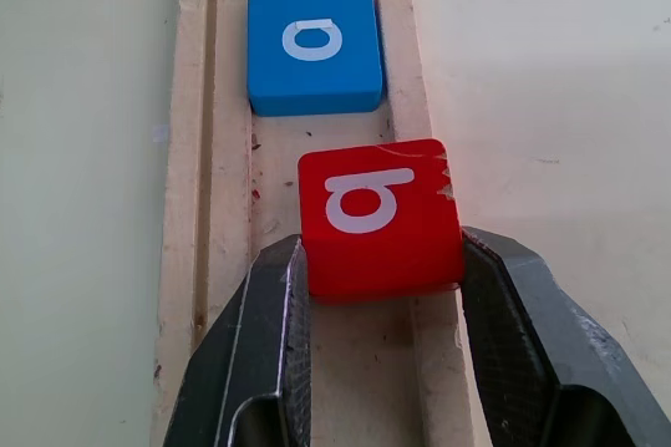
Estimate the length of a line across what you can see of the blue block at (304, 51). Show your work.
True size ~ 3.0 cm
Opposite edges: (247, 54), (378, 48)
Size in the image = sqrt((378 - 247)**2 + (54 - 48)**2) = 131 px
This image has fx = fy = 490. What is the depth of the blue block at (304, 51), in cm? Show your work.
Depth = focal length * true size / size in the image = 490 * 3.0 / 131 = 11.2 cm
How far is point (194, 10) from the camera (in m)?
0.125
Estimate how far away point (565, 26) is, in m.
0.128
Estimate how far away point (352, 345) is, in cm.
9.9
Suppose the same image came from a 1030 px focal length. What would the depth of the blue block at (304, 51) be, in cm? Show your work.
Depth = focal length * true size / size in the image = 1030 * 3.0 / 131 = 23.6 cm
